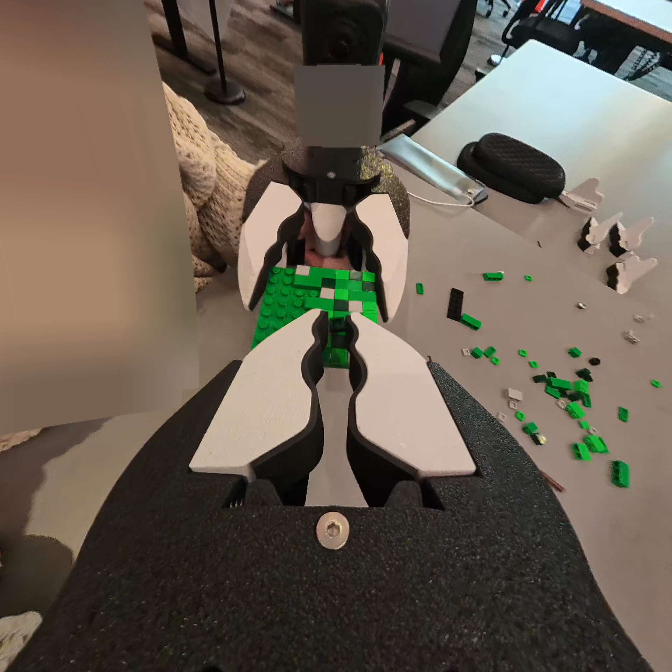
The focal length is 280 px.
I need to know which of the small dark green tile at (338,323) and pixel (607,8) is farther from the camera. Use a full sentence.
Of the small dark green tile at (338,323) and pixel (607,8), the more distant from the viewpoint is pixel (607,8).
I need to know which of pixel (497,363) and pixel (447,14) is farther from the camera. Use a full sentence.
Of pixel (497,363) and pixel (447,14), the more distant from the viewpoint is pixel (447,14).
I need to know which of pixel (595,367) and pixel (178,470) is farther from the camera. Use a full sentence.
Of pixel (595,367) and pixel (178,470), the more distant from the viewpoint is pixel (595,367).
